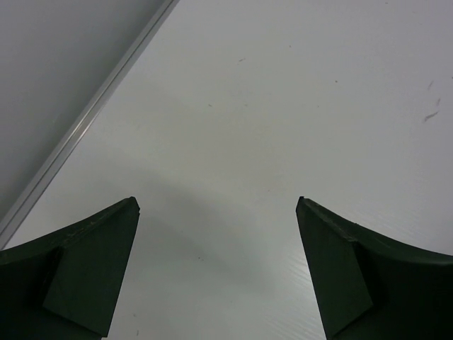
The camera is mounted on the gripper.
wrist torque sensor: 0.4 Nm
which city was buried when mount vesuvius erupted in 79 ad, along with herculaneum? pompeii
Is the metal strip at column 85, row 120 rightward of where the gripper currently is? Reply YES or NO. NO
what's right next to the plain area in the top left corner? a long silvery strip
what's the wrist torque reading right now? the wrist torque sensor reads 0.4 Nm.
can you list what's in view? there's a pale surface with a few dark marks, a long silvery strip, a grey area beyond it and two black gripper fingers.
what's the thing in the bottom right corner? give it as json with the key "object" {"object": "black gripper finger"}
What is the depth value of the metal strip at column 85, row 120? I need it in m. 0.353 meters
